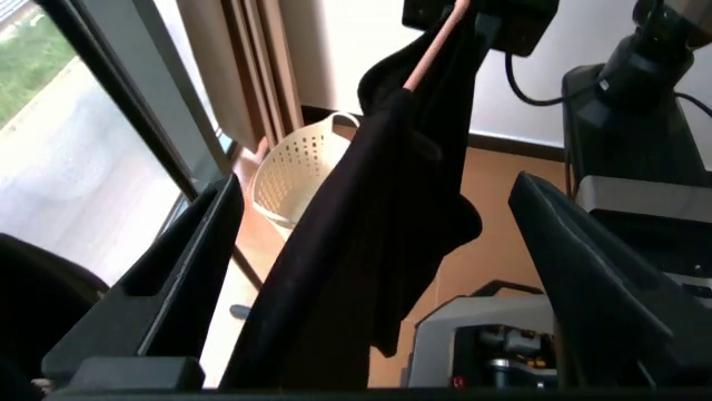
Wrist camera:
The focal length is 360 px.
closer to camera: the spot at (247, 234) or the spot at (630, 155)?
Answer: the spot at (630, 155)
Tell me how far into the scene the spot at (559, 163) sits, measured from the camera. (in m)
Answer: around 1.59 metres
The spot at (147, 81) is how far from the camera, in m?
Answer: around 0.83 metres
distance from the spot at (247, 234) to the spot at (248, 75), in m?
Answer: around 0.60 metres
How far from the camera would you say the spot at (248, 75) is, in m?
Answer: around 1.24 metres
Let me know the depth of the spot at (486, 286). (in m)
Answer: around 1.10 metres
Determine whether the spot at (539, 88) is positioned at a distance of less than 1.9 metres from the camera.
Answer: yes
